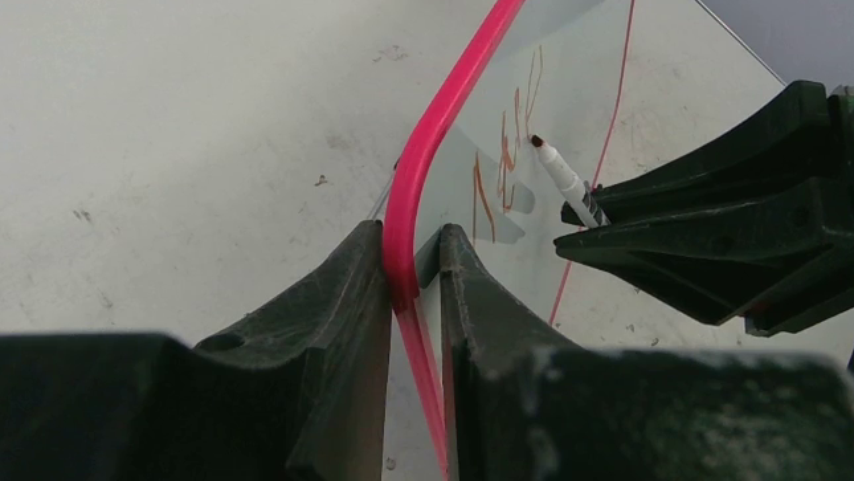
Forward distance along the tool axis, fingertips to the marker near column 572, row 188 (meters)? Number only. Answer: 0.070
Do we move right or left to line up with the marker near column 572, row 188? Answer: right
